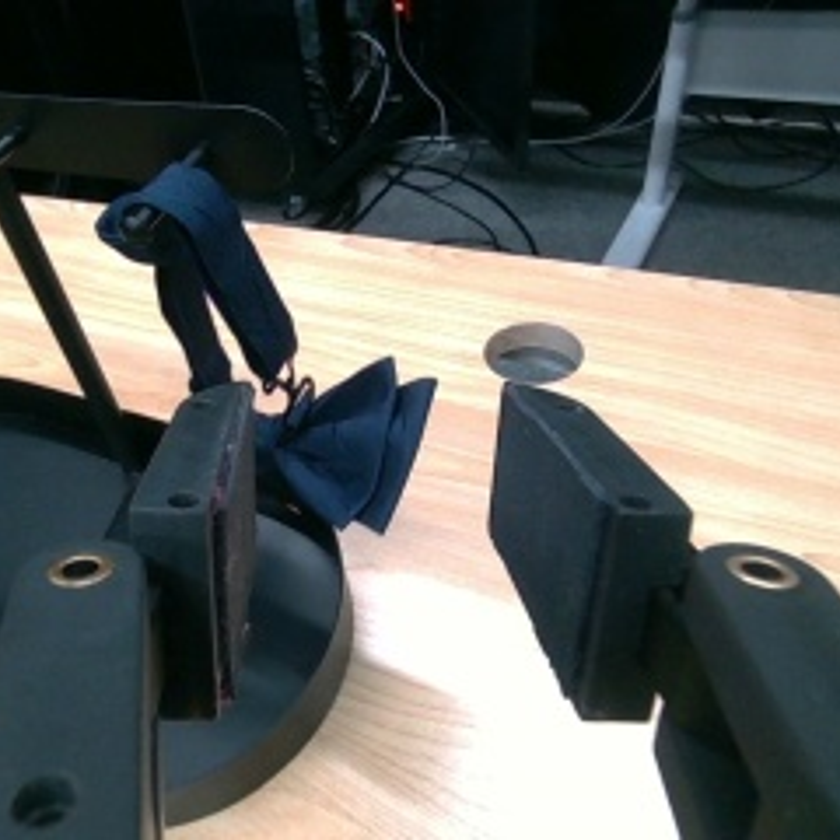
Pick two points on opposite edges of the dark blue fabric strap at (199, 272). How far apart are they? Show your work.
Real size ≈ 6.8 cm
Opposite edges: (145, 185), (267, 381)
Size in the image = √((267 − 145)² + (381 − 185)²) = 231 px
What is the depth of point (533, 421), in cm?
9.2
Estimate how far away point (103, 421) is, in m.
0.348
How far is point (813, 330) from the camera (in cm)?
37.2
